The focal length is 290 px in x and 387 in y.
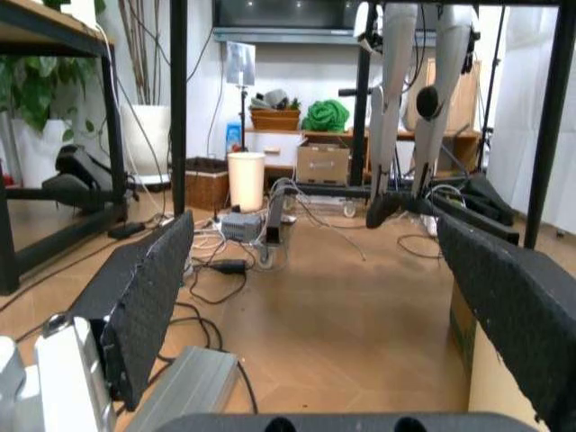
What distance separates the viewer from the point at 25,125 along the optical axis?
2.022 meters

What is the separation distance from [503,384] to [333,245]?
1036 millimetres

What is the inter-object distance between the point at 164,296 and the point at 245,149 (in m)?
1.978

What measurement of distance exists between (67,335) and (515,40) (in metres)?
2.516

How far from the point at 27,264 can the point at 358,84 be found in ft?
5.511

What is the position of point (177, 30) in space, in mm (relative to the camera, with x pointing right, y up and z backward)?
(-314, 406, -829)

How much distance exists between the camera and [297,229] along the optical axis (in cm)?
161.4

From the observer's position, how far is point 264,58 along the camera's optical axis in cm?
243.2

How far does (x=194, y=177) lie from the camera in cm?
185.1

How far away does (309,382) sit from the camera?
0.696 metres

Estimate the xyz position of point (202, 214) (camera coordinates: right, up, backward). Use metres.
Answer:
(-0.525, 0.020, -1.794)

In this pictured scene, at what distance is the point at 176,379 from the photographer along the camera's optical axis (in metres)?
0.622

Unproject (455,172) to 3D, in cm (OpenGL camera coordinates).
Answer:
(131.6, 27.3, -226.8)

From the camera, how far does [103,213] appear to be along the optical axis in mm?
1475

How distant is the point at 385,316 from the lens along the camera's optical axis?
37.05 inches

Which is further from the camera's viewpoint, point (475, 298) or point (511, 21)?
point (511, 21)

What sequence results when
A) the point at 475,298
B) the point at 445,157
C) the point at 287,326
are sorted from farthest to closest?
the point at 445,157, the point at 287,326, the point at 475,298

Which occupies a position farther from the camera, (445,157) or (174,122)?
(445,157)

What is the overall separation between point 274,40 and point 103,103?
146.9 centimetres

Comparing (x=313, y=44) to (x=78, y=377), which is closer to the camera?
(x=78, y=377)

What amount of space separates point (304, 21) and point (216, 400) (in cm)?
221.7

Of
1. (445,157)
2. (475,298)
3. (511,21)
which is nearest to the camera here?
(475,298)

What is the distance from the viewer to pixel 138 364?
78 millimetres
